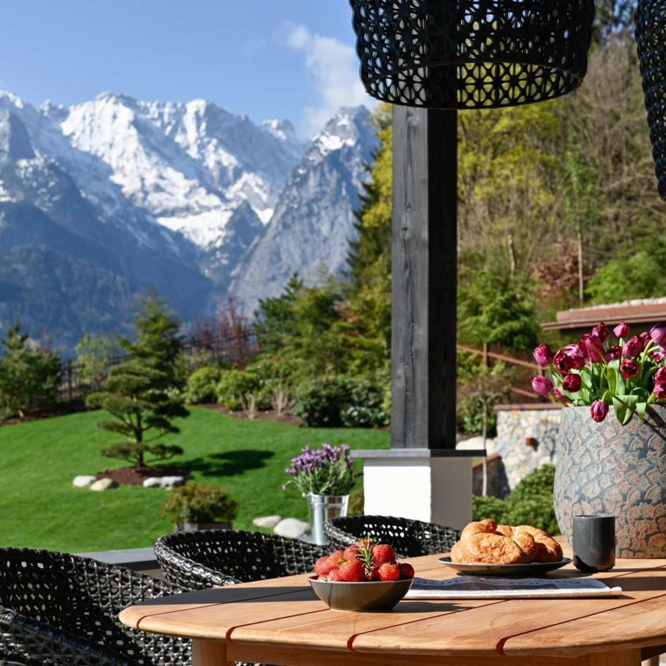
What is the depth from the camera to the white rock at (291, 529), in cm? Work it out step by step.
Opposite edges: (276, 524), (309, 532)
Actual size across the view ≈ 33.0 cm
Apparent size = √((309 - 276)² + (532 - 524)²) = 34 px
Focal length ≈ 1110 px
Distance from the camera = focal length · actual size / apparent size = 1110 · 33.0 / 34 = 1077.4 cm
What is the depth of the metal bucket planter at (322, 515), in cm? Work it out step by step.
Opposite edges: (322, 494), (323, 545)
Actual size across the view ≈ 19.7 cm
Apparent size = √((323 - 322)² + (545 - 494)²) = 51 px
Distance from the camera = focal length · actual size / apparent size = 1110 · 19.7 / 51 = 428.8 cm
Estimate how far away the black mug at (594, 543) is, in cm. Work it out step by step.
Opposite edges: (592, 514), (592, 573)
Actual size across the view ≈ 10.8 cm
Apparent size = 573 - 514 = 59 px
Distance from the camera = focal length · actual size / apparent size = 1110 · 10.8 / 59 = 203.2 cm
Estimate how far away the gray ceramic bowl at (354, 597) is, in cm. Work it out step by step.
Opposite edges: (309, 582), (412, 582)
Actual size across the view ≈ 15.2 cm
Apparent size = 412 - 309 = 103 px
Distance from the camera = focal length · actual size / apparent size = 1110 · 15.2 / 103 = 163.8 cm
